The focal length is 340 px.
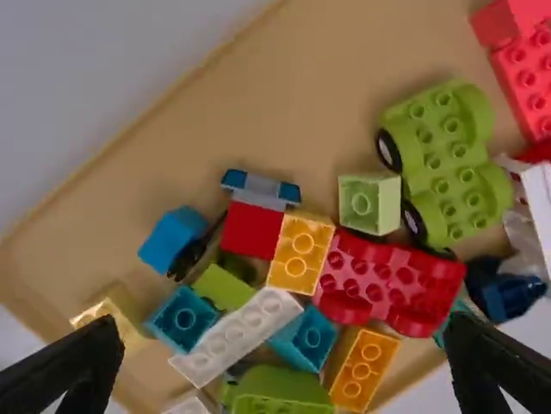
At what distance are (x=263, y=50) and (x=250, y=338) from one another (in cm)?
18.8

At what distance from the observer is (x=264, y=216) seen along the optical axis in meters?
0.20

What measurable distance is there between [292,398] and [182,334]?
81 mm

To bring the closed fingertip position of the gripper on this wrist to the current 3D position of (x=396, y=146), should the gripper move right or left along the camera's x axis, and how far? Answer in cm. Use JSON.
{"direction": "right", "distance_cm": 6.5}

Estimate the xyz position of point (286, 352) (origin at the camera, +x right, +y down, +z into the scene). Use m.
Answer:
(0.002, 0.096, 0.227)

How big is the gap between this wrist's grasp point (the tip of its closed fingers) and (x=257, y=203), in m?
0.11

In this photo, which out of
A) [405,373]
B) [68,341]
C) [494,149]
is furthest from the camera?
[405,373]

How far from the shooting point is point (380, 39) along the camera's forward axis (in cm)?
20.2

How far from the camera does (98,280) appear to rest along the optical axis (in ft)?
0.76

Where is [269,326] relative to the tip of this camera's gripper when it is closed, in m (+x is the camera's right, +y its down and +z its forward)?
(-0.010, 0.045, 0.137)

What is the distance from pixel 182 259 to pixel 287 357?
0.10 meters

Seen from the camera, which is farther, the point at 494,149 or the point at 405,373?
the point at 405,373

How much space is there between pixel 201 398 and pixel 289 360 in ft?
0.25

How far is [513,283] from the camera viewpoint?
21.4 centimetres

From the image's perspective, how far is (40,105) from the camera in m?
0.20

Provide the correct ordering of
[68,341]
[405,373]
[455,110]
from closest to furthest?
1. [68,341]
2. [455,110]
3. [405,373]

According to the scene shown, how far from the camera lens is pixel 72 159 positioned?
8.34 inches

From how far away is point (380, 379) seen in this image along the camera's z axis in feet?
0.78

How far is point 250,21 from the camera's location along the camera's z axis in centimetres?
19.8

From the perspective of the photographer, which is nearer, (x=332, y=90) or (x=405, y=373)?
(x=332, y=90)

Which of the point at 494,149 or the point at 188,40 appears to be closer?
the point at 188,40

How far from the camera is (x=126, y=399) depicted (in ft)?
0.82

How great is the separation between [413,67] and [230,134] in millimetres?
121

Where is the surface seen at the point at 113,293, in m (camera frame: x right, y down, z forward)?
(-0.113, 0.056, 0.223)

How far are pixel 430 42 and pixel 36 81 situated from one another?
0.787ft

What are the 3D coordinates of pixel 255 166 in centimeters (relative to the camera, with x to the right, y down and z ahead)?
(-1.8, -2.8, 21.7)

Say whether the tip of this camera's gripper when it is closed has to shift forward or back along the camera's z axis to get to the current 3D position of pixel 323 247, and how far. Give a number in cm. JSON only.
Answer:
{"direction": "forward", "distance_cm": 11.2}
